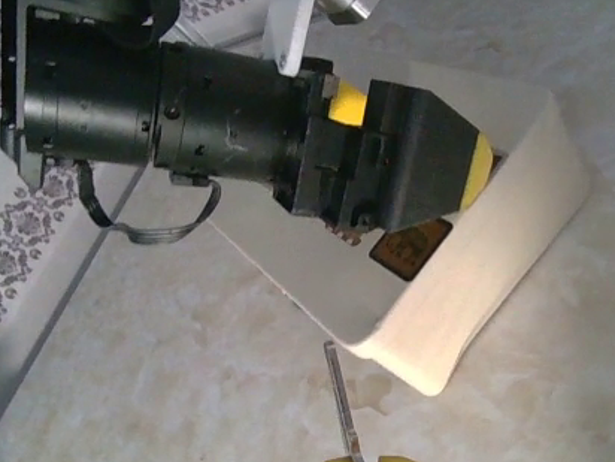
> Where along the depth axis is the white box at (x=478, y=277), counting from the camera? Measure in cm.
roughly 32 cm
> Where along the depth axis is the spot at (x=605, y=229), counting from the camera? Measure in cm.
roughly 34 cm
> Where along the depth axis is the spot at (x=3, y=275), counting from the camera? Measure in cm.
roughly 79 cm
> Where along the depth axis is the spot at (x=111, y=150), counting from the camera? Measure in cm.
roughly 25 cm
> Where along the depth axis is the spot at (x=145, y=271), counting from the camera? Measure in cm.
roughly 68 cm
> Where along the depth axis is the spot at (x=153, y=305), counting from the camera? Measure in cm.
roughly 63 cm
